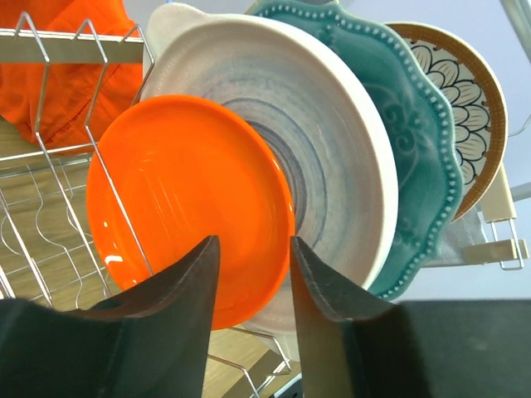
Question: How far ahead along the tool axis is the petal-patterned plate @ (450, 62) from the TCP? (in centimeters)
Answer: 18.7

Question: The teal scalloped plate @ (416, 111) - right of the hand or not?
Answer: yep

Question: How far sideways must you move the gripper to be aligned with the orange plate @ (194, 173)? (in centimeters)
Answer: left 3.9

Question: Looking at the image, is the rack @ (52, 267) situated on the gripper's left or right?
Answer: left

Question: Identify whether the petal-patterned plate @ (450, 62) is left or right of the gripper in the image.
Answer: right

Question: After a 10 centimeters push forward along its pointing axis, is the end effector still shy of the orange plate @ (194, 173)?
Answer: nope

